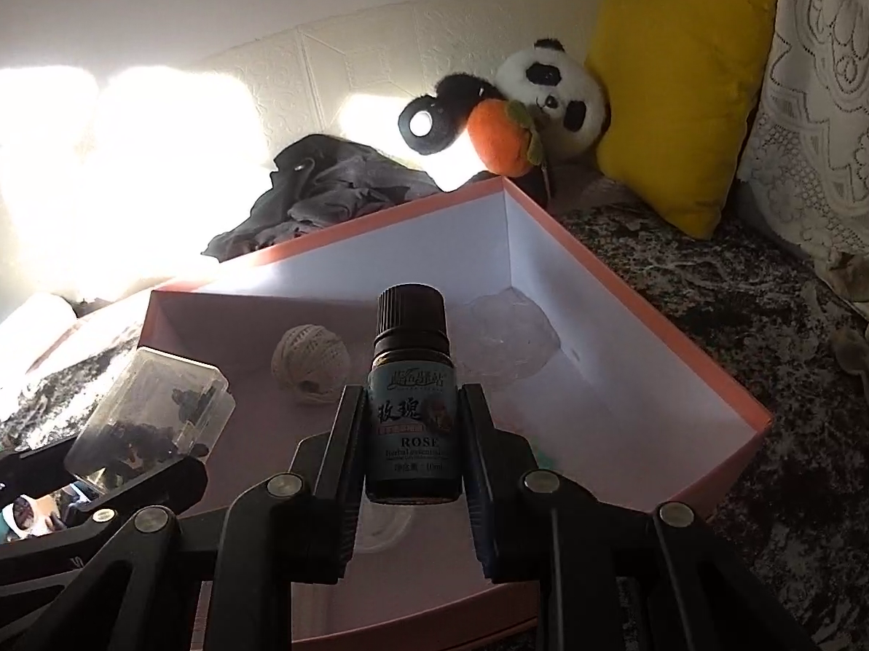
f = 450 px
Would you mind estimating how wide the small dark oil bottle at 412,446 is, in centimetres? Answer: approximately 2.3 cm
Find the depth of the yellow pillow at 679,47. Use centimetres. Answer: approximately 42.3 cm
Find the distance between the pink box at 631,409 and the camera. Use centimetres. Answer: approximately 26.9 cm
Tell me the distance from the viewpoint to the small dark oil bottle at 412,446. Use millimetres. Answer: approximately 105 mm
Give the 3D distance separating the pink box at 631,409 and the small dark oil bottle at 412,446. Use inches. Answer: approximately 8.9 in
